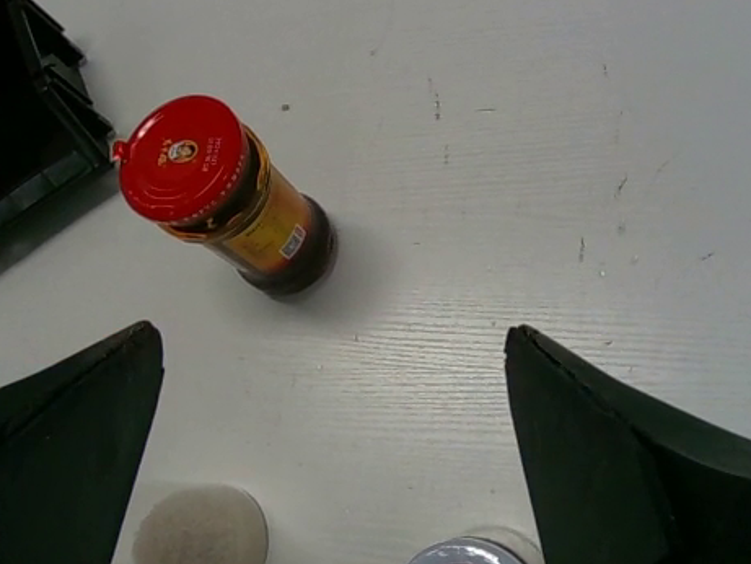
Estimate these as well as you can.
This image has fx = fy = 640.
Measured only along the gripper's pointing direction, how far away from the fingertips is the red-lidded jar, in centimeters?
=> 13.3 centimeters
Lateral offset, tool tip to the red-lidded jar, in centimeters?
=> 6.8 centimeters to the left
